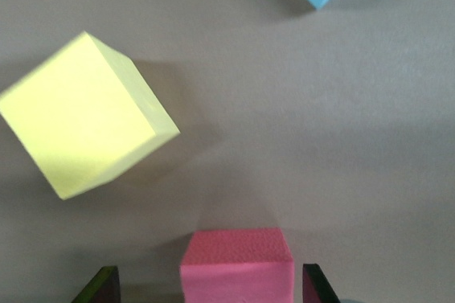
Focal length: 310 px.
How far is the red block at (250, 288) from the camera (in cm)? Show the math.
Real size ≈ 5.7 cm
Endpoints: (183, 291), (293, 287)
Apparent size = √((293 - 183)² + (291 - 287)²) = 110 px
Distance from the camera = focal length × real size / apparent size = 310 × 5.7 / 110 = 16.1 cm
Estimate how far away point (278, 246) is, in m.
0.18
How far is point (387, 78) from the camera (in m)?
0.21
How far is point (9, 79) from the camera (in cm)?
21.6
